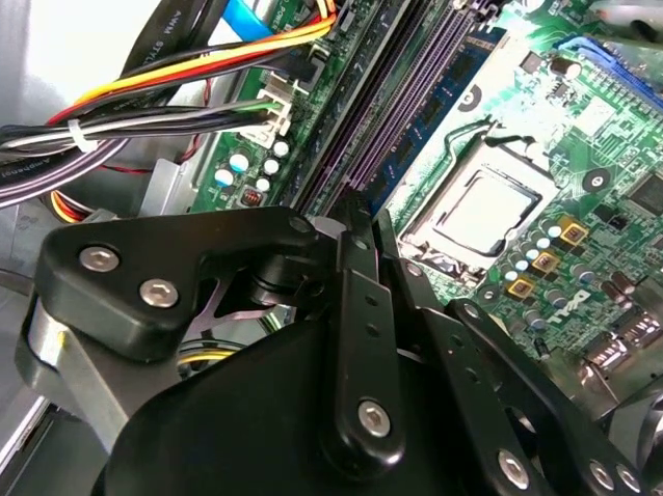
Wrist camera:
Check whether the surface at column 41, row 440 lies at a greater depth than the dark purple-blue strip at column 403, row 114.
yes
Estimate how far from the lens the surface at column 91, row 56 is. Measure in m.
approximately 0.167 m
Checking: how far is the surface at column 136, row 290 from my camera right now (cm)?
approximately 7.2 cm
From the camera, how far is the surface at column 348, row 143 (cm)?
approximately 16.7 cm
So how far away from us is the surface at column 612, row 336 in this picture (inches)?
approximately 9.3 in
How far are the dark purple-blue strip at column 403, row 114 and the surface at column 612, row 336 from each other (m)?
approximately 0.184 m
